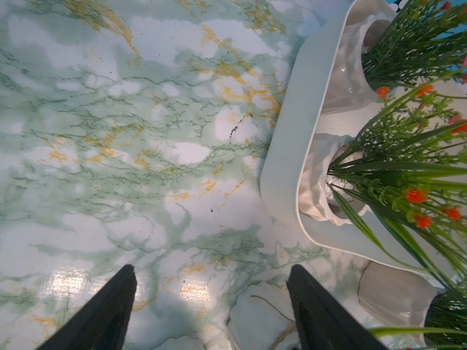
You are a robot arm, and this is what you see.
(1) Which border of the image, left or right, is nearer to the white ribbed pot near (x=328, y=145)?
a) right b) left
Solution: a)
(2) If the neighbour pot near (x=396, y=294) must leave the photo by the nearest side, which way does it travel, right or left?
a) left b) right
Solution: b)
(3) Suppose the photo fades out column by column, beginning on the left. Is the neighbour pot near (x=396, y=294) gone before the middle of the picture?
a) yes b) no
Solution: b)
